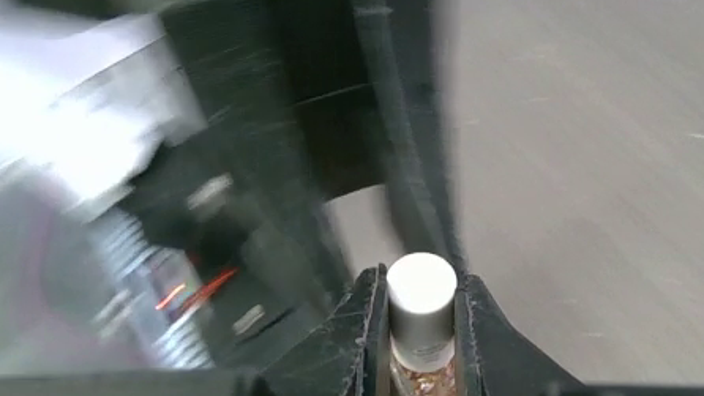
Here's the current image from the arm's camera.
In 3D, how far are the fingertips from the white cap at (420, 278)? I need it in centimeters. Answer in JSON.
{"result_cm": 2.0}
